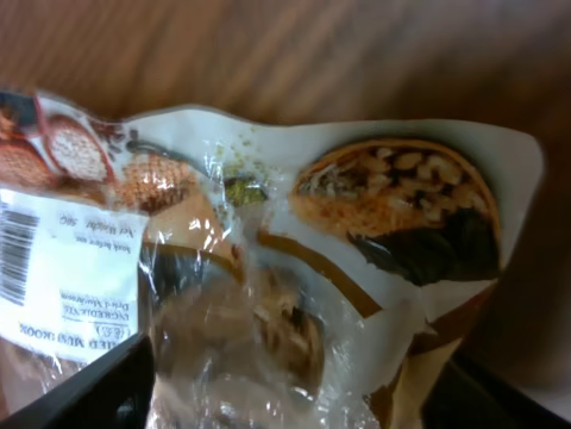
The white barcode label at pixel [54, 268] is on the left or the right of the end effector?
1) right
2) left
2
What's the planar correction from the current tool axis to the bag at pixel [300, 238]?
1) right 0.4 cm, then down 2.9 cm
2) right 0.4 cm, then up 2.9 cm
2
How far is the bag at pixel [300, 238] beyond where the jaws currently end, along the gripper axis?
0.6 cm
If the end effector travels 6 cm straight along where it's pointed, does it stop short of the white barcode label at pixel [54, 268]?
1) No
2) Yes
1
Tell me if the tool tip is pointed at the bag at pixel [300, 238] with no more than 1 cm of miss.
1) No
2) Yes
1
